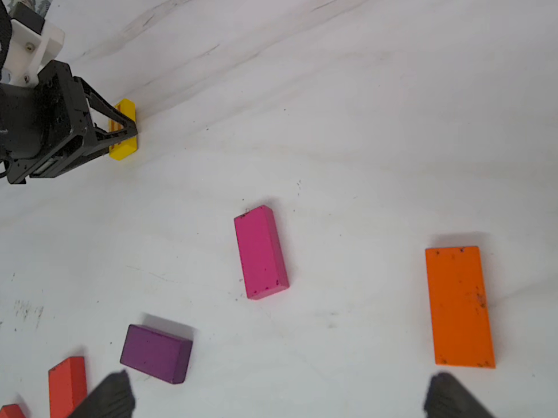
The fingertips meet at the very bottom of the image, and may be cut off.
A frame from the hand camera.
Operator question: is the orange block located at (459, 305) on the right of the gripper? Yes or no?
yes
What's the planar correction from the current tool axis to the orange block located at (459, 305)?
right by 10.2 centimeters and down by 6.7 centimeters
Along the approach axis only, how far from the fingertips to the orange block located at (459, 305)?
10.2 centimeters
